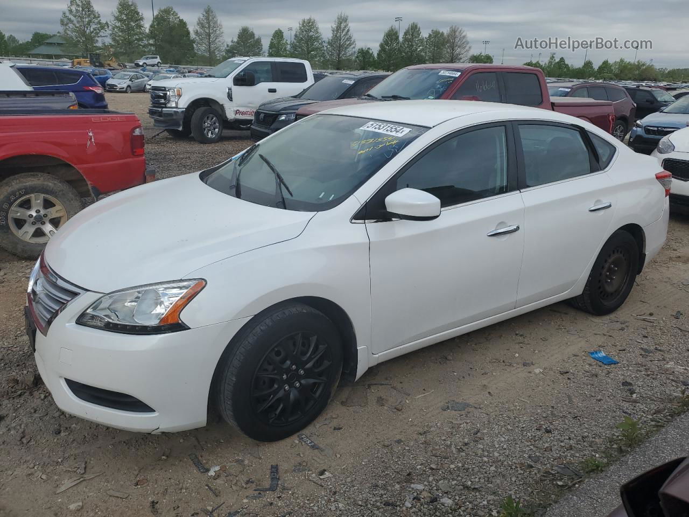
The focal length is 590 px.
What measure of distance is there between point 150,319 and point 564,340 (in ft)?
9.98

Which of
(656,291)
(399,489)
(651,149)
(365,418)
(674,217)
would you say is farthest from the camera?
(651,149)

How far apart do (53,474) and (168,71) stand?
56157 millimetres

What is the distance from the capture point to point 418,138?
347 cm

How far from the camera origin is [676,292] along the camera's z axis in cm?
535

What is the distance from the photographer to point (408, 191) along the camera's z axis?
312cm

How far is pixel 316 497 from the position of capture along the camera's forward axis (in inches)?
107

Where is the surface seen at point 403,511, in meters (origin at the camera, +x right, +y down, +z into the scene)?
(0.26, 1.12, 2.63)

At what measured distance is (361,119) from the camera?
391 centimetres

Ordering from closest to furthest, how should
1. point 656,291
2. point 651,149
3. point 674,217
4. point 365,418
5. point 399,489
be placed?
point 399,489, point 365,418, point 656,291, point 674,217, point 651,149

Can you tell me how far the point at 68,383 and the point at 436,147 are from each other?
2.32 metres

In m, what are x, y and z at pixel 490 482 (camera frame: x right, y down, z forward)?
(0.69, 1.06, 2.82)

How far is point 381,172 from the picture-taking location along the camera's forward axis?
3285 mm

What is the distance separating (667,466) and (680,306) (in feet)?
12.6

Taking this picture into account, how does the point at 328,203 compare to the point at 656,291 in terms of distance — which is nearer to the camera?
the point at 328,203

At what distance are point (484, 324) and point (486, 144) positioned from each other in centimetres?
115

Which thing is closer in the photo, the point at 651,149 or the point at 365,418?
the point at 365,418

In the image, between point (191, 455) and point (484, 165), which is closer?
point (191, 455)

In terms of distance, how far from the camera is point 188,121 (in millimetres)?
13812

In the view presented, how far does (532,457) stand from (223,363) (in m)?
1.62

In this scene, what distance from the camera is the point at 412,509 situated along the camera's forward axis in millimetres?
2643

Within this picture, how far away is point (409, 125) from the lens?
3656 millimetres

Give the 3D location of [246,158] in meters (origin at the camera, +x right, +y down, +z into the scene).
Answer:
(-0.69, -0.70, 4.15)
